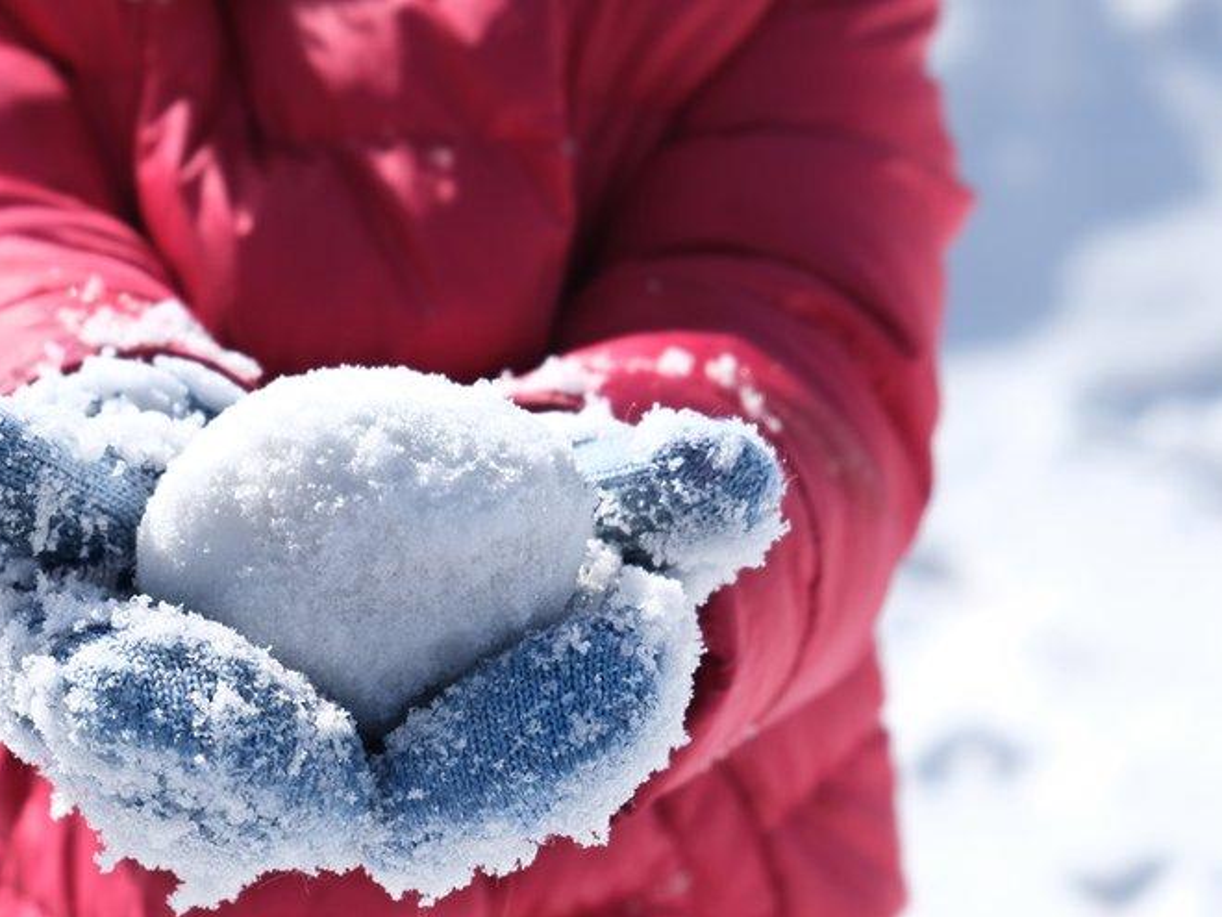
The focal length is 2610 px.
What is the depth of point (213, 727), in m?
0.54
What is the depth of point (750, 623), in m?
0.64
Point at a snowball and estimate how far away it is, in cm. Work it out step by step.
Location: (371, 528)
Edges: (141, 532), (593, 525)
Span in pixels = √((593 - 141)² + (532 - 525)²) = 452 px
True span ≈ 9.8 cm
Depth = focal length · true span / span in pixels = 2610 · 9.8 / 452 = 56.6 cm
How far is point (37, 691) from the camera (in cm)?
54.3
